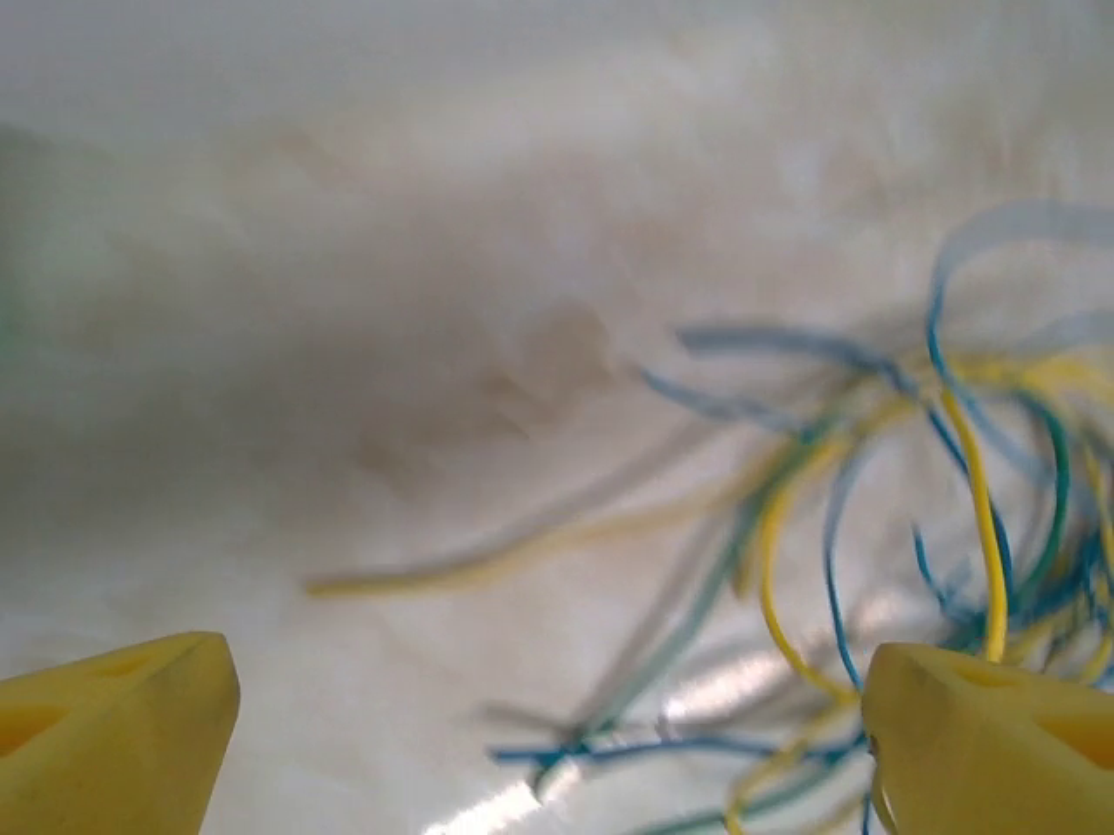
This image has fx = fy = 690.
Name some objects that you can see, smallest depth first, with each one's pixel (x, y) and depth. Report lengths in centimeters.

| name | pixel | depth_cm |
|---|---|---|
| yellow wire | [491, 566] | 18.2 |
| yellow wire | [994, 642] | 18.5 |
| blue wire | [745, 748] | 19.1 |
| yellow wire | [785, 759] | 19.2 |
| blue wire | [712, 407] | 19.3 |
| blue wire | [841, 487] | 19.8 |
| blue wire | [944, 597] | 20.1 |
| yellow wire | [1019, 651] | 20.3 |
| yellow wire | [1097, 665] | 20.7 |
| blue wire | [1001, 225] | 20.9 |
| yellow wire | [1099, 489] | 20.9 |
| blue wire | [1095, 326] | 21.2 |

